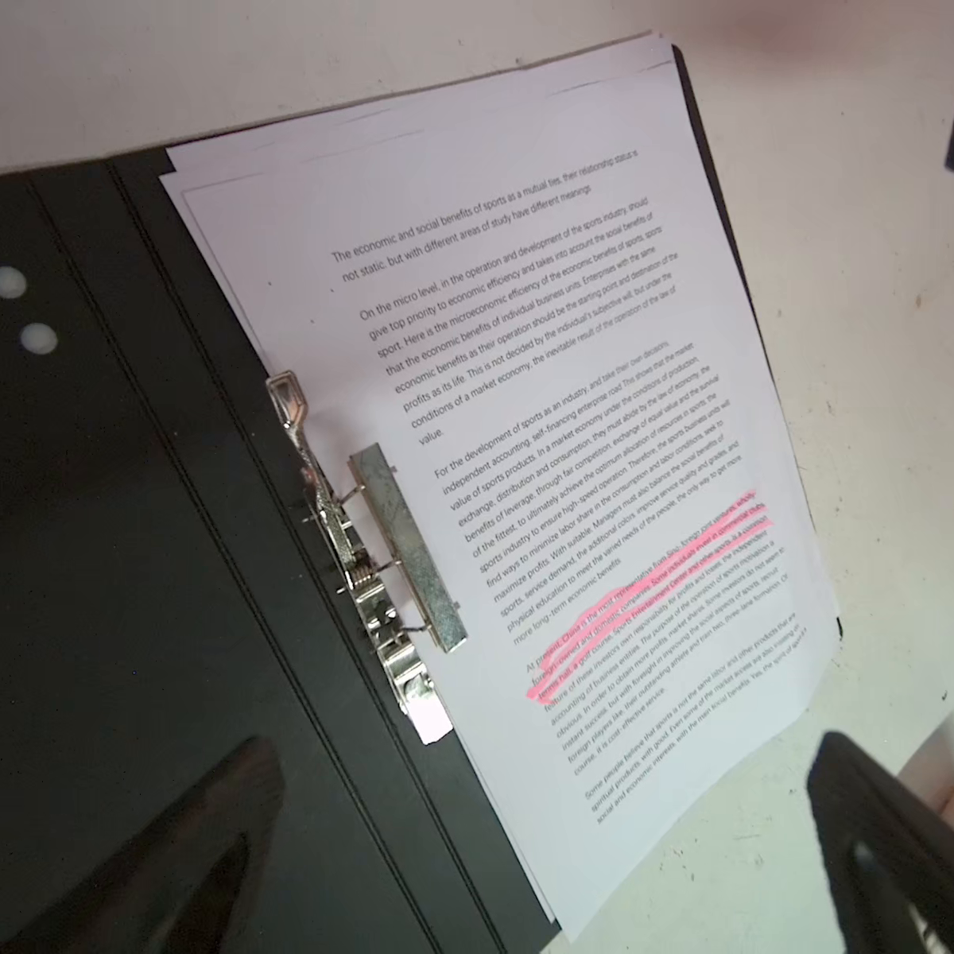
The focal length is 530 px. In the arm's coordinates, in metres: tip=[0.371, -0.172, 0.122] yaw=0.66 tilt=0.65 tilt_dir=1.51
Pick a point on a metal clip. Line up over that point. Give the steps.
Metal clip: at (379, 562)
Going straight down, the gripper lands at: (393, 623)
Gap right in the picture ≈ -0.006 m
Gap up in the picture ≈ 0.021 m
Picture right, in the arm's axes = (cos(yaw), sin(yaw)) = (cos(0.66), sin(0.66)) = (0.790, 0.613)
Picture up, in the arm's axes = (-sin(yaw), cos(yaw)) = (-0.613, 0.790)
Move = gap right × picture right + gap up × picture up = -0.006 × (0.790, 0.613) + 0.021 × (-0.613, 0.790) = (-0.018, 0.013) m
New position = tip + move = (0.371, -0.172) + (-0.018, 0.013) = (0.353, -0.159) m
Length of the move = √((-0.018)² + 0.013²) = 0.022 m
Already lined up (within 0.02 m)? 0.022 ≥ 0.02, so no
